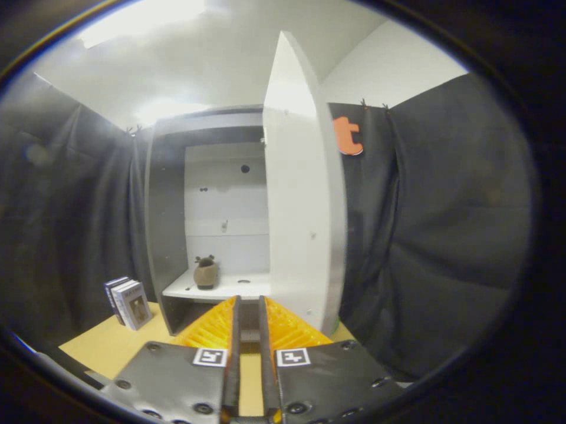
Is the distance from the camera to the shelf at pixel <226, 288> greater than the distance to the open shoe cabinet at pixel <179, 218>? no
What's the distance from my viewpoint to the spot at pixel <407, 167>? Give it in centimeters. Approximately 88.9 centimeters.
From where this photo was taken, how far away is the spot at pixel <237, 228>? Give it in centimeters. That's 77.5 centimeters.
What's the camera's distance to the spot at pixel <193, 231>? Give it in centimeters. Estimated at 74.1 centimeters.
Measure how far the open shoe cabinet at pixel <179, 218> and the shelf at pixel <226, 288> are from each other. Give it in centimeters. approx 37.0 centimeters
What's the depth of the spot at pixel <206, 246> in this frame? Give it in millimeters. About 748 millimeters.
